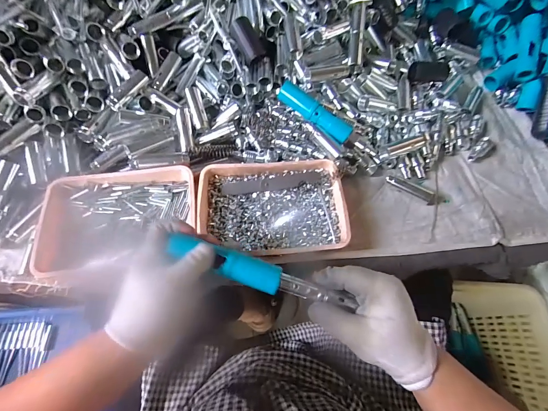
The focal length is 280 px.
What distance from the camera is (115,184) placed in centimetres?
40.7

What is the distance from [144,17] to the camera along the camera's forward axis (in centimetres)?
46.1

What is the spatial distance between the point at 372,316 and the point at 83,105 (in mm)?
491

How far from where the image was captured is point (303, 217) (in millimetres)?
404

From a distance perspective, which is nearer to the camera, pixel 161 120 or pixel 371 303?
pixel 371 303

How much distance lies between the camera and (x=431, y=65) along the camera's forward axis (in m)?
0.574

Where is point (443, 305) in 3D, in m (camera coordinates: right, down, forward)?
(0.296, 0.174, 0.488)

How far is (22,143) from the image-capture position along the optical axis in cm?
41.0

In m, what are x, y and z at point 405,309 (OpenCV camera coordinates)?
(0.126, 0.100, 0.268)

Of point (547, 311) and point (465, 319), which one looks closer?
point (547, 311)

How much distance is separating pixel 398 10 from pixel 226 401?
2.220 feet

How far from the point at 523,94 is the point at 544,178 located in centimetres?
16.6

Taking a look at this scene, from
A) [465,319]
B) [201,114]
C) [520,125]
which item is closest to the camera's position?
[201,114]

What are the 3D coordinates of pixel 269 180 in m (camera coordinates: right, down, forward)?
(-0.007, -0.038, 0.422)

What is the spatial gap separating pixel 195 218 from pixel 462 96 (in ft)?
1.749

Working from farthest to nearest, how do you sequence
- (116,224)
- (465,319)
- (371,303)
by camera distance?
(465,319)
(116,224)
(371,303)

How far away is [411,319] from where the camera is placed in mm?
271

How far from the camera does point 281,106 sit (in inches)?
18.06

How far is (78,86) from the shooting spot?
16.70 inches

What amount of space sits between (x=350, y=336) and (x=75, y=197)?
1.306 ft

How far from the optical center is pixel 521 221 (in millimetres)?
431

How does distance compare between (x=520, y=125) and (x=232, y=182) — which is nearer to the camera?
(x=232, y=182)

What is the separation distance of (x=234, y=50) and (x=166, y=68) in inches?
4.61
